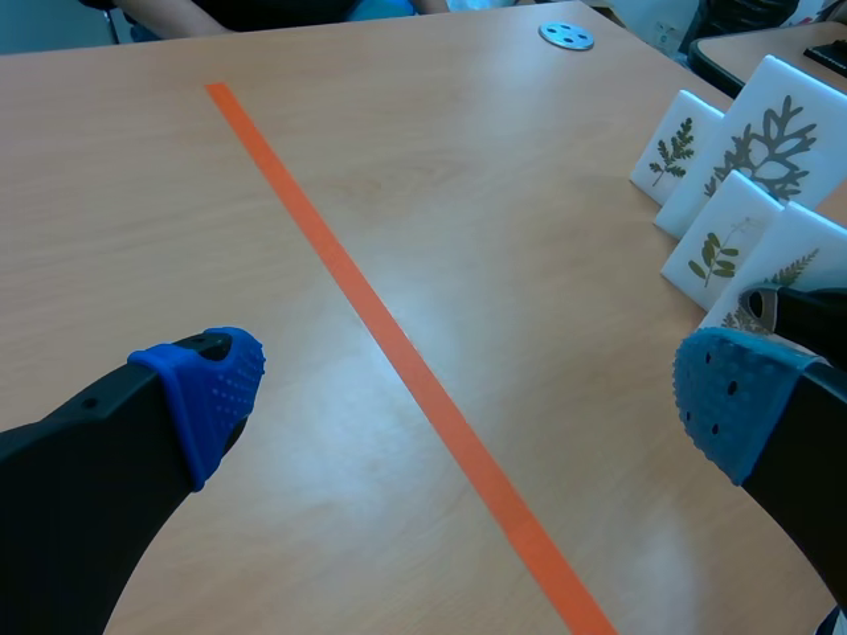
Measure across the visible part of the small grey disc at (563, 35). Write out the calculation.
Physical span ≈ 7.3 cm
Edges: (538, 30), (593, 41)
Span in the image = √((593 − 538)² + (41 − 30)²) = 56 px
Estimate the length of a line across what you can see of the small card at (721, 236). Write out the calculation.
Physical span ≈ 9.2 cm
Edges: (683, 291), (757, 188)
Span in the image = √((757 − 683)² + (291 − 188)²) = 127 px
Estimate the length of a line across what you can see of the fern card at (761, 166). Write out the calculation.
Physical span ≈ 8.8 cm
Edges: (715, 135), (817, 205)
Span in the image = √((817 − 715)² + (205 − 135)²) = 124 px
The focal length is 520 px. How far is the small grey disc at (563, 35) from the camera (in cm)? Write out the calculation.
Distance = focal length × physical span ÷ span in the image = 520 × 7.3 ÷ 56 = 67.8 cm
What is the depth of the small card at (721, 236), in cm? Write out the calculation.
Distance = focal length × physical span ÷ span in the image = 520 × 9.2 ÷ 127 = 37.7 cm
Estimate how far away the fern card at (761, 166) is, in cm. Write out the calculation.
Distance = focal length × physical span ÷ span in the image = 520 × 8.8 ÷ 124 = 36.9 cm
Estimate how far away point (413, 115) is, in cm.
50.1
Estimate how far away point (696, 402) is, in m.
0.10
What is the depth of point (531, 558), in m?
0.27
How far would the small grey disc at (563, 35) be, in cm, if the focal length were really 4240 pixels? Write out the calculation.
Distance = focal length × physical span ÷ span in the image = 4240 × 7.3 ÷ 56 = 552.7 cm
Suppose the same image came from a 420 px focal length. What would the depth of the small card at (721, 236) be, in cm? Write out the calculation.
Distance = focal length × physical span ÷ span in the image = 420 × 9.2 ÷ 127 = 30.4 cm
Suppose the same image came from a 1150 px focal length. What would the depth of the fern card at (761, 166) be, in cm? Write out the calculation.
Distance = focal length × physical span ÷ span in the image = 1150 × 8.8 ÷ 124 = 81.6 cm
